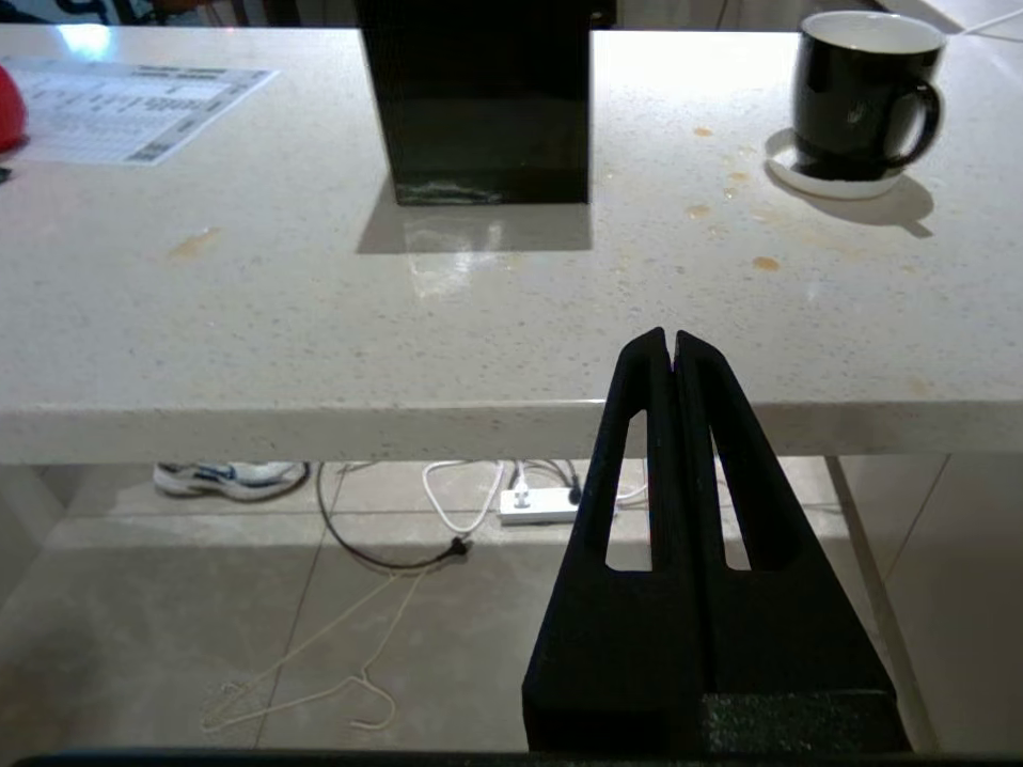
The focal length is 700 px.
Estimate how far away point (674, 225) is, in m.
0.457
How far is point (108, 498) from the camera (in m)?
1.350
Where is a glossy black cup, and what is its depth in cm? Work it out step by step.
Pixel: (868, 49)
Opposite edges: (794, 92), (940, 101)
Size in the image = sqrt((940 - 794)**2 + (101 - 92)**2) = 146 px
Real size ~ 9.4 cm
Depth = focal length * real size / size in the image = 700 * 9.4 / 146 = 45.1 cm
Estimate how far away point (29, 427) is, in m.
0.328
